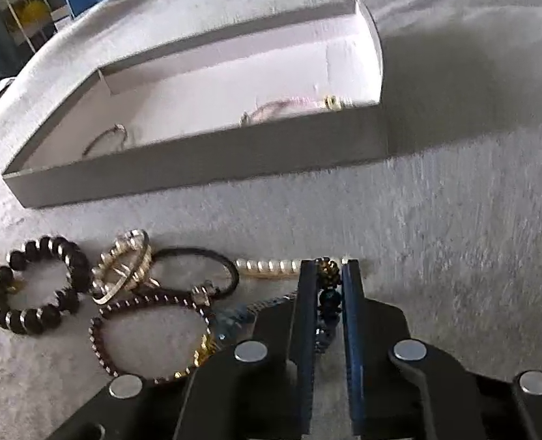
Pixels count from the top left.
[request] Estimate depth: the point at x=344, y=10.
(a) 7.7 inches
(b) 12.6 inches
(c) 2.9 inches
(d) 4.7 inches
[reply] b
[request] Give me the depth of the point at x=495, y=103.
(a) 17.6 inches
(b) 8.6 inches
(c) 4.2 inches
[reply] b
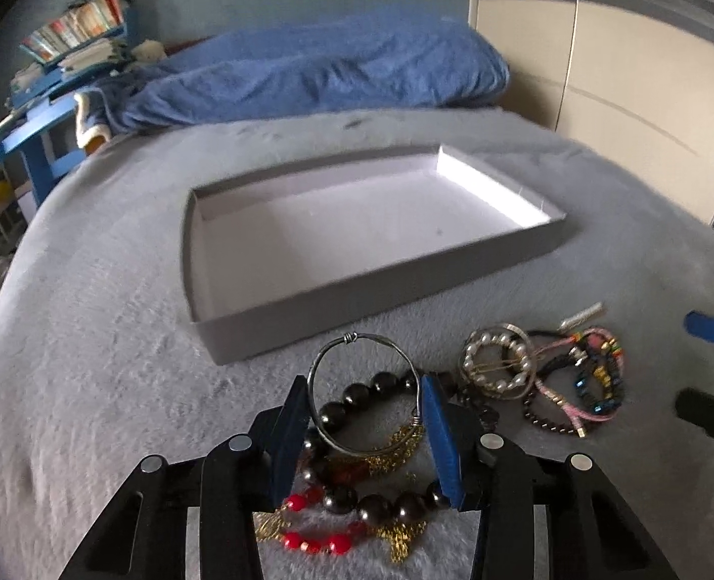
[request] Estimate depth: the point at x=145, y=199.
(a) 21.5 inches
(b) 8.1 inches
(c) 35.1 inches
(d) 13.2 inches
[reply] d
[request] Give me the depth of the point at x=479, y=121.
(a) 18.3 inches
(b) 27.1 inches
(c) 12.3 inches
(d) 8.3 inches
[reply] b
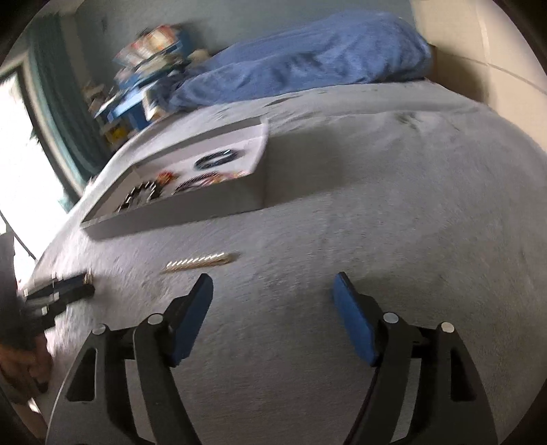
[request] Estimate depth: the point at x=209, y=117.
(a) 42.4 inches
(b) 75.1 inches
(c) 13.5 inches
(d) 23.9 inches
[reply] d
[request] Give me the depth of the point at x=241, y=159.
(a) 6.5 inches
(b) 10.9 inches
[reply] b
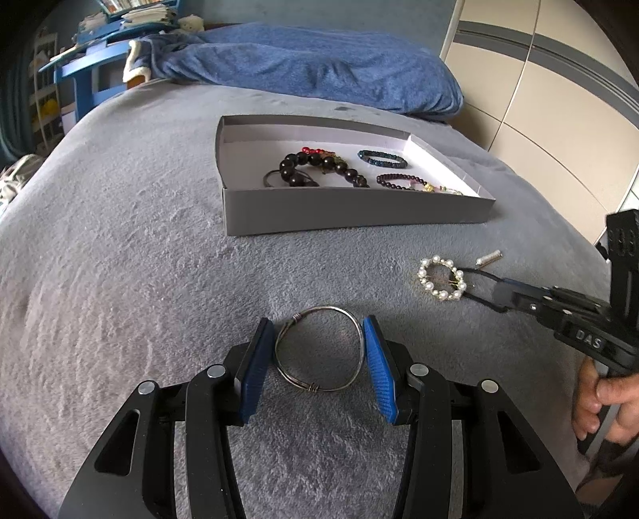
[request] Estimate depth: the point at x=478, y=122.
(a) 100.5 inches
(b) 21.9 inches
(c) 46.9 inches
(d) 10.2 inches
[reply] c
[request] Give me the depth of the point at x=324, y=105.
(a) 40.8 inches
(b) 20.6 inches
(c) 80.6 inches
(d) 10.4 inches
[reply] b
